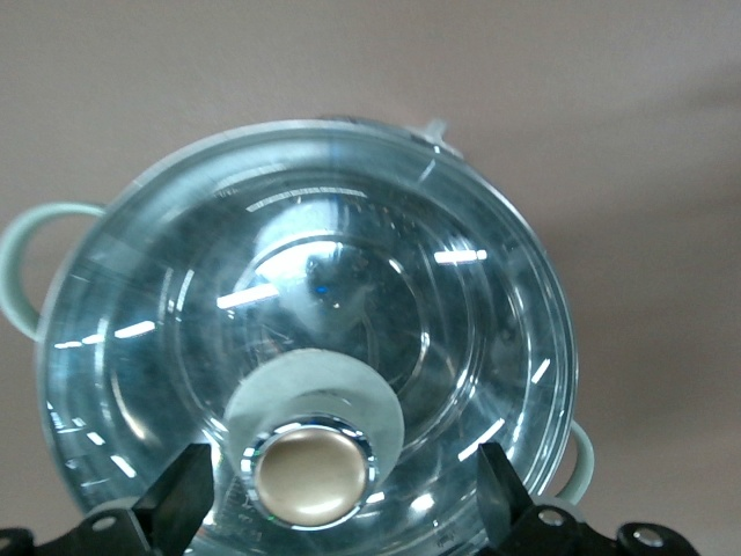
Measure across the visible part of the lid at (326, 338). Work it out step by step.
Actual span: about 23.6 cm
Opposite edges: (43, 338), (572, 338)
Apparent span = 572 - 43 = 529 px
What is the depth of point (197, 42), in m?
0.295
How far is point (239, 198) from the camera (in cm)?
21.2
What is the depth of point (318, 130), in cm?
18.3
